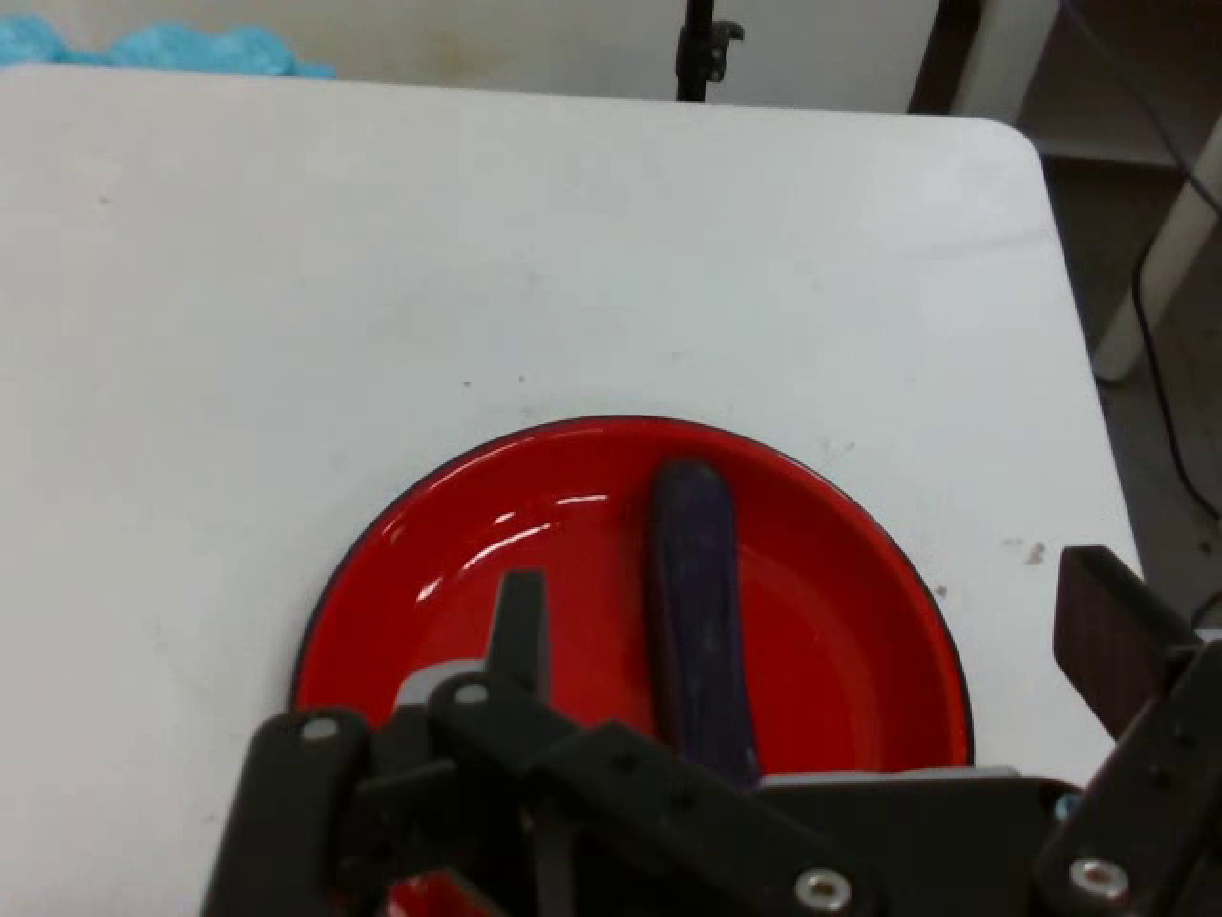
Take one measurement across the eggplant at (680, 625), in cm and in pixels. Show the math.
Real size ≈ 3.5 cm
Edge pixels: (648, 628), (739, 620)
Apparent size = √((739 − 648)² + (628 − 620)²) = 91 px
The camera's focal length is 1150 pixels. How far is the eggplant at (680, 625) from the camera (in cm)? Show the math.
Depth = focal length × real size / apparent size = 1150 × 3.5 / 91 = 44.2 cm
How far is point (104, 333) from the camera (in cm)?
55.0
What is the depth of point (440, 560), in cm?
46.0
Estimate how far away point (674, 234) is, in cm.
59.9
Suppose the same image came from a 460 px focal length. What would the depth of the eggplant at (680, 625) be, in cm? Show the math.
Depth = focal length × real size / apparent size = 460 × 3.5 / 91 = 17.7 cm
